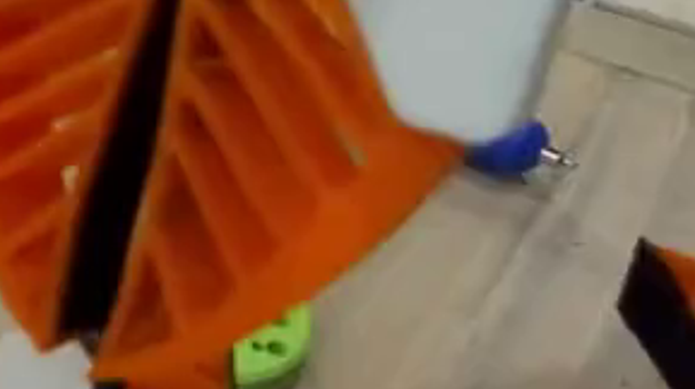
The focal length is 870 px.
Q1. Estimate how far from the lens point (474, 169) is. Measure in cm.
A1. 60.0 cm

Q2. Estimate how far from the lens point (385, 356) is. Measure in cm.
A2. 42.3 cm

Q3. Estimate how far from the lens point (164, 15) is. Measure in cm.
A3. 13.2 cm

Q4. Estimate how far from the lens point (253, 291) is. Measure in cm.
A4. 12.4 cm

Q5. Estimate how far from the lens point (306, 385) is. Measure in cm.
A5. 39.5 cm

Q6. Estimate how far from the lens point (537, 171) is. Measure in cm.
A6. 61.5 cm

